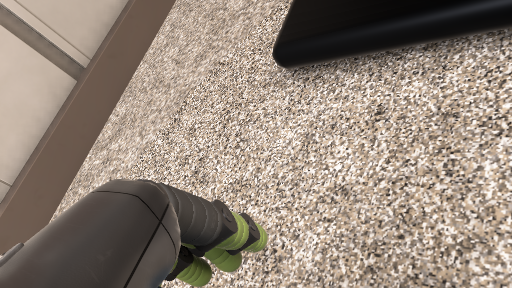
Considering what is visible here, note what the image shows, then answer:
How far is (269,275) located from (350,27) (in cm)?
22.4

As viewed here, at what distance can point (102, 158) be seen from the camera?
2.114ft

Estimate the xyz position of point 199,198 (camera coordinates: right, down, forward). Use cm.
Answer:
(-2.1, 2.0, 17.0)

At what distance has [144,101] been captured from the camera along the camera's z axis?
2.173 ft

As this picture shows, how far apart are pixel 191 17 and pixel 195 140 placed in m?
0.289

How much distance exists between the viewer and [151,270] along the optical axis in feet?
0.368

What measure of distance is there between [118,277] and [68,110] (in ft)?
2.502

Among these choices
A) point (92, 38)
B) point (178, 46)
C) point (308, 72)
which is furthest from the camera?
point (92, 38)

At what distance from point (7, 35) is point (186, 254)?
0.697 metres

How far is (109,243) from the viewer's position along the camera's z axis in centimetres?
10.3

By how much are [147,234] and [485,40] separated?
0.325m

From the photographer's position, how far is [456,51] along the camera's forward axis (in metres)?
0.359

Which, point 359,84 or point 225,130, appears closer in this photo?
point 359,84

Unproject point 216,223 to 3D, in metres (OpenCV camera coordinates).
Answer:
(-0.015, 0.030, 0.171)

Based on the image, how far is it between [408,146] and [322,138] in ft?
0.268

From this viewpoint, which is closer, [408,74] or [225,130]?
[408,74]

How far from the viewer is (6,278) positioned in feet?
0.284

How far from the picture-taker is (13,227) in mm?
723

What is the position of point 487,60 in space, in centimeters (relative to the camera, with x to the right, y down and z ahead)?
(17.2, -6.2, 33.6)

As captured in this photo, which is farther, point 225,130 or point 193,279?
point 225,130

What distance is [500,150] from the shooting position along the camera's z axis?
0.292 m

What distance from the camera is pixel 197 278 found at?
8.61 inches

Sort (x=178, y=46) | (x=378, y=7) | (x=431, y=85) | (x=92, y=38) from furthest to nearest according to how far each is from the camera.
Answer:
(x=92, y=38), (x=178, y=46), (x=378, y=7), (x=431, y=85)
